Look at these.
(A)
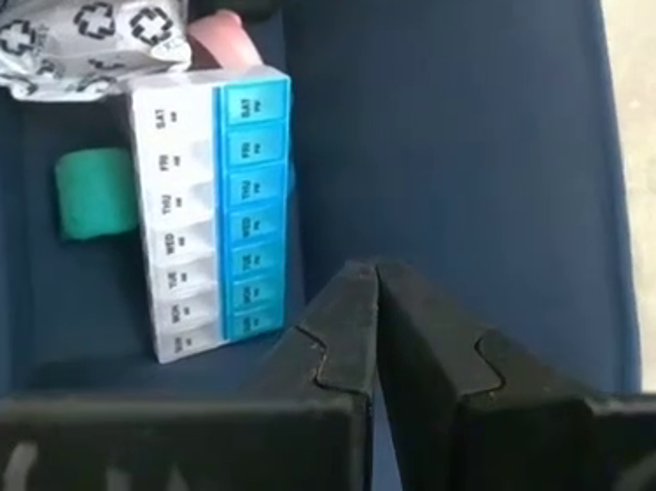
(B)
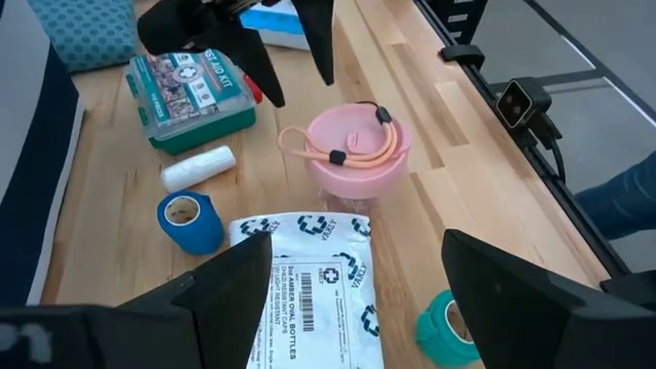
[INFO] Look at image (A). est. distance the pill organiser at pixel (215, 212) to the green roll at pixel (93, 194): 3 in
